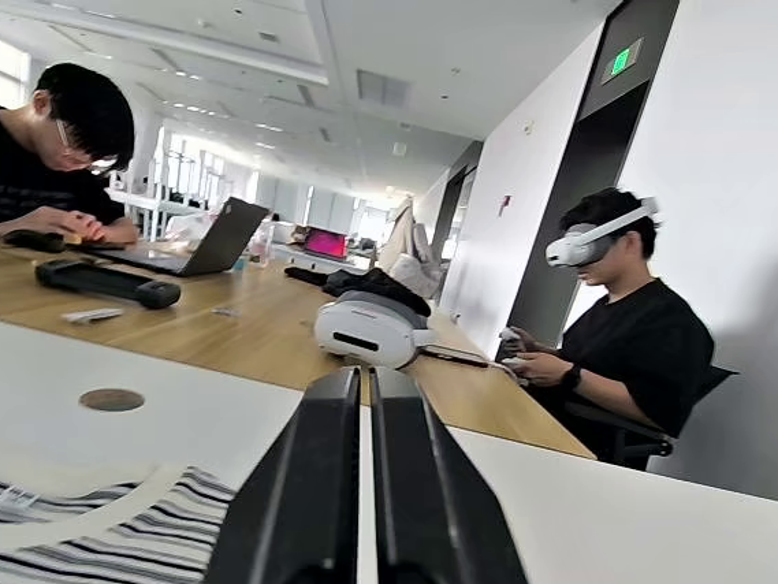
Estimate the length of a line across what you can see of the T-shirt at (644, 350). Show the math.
Actual size: about 24.7 cm
Edge pixels: (622, 381), (681, 299)
Apparent size = sqrt((681 - 622)^2 + (381 - 299)^2) = 101 px
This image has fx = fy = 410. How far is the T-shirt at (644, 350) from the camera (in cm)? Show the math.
Depth = focal length * actual size / apparent size = 410 * 24.7 / 101 = 100.3 cm
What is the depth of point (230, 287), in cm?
101.1
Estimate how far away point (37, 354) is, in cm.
42.7
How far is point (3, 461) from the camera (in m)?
0.267
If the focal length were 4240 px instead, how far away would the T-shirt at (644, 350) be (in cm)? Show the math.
Depth = focal length * actual size / apparent size = 4240 * 24.7 / 101 = 1036.9 cm
